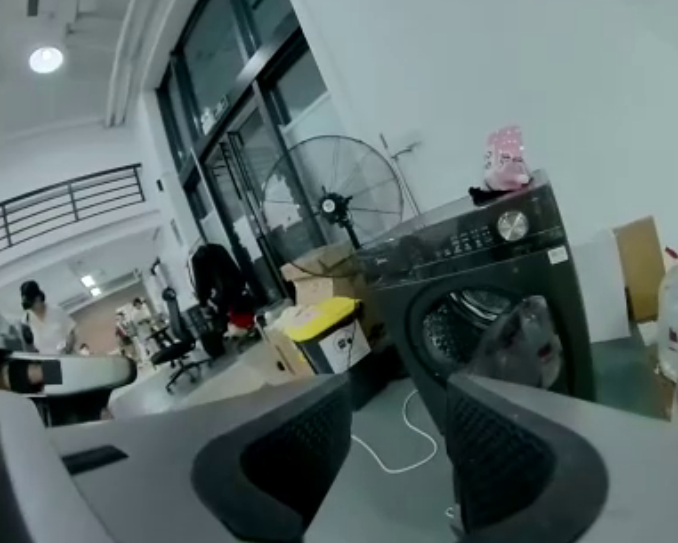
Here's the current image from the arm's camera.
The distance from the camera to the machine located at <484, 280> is 59.4 centimetres.
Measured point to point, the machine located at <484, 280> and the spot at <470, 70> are 107.0 centimetres apart.
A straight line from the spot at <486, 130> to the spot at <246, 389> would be 264.8 centimetres long.
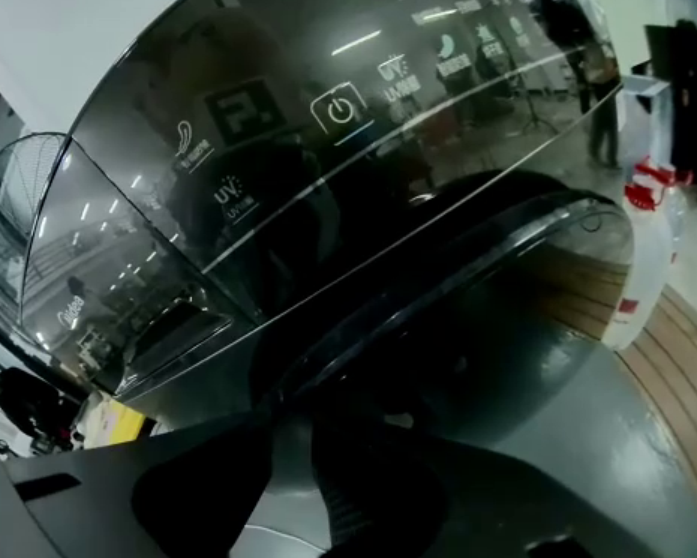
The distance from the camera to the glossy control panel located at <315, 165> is 8.2 centimetres.
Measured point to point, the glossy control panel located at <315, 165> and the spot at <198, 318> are 9.9 centimetres apart.
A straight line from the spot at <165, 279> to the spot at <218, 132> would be 7.4 centimetres long.
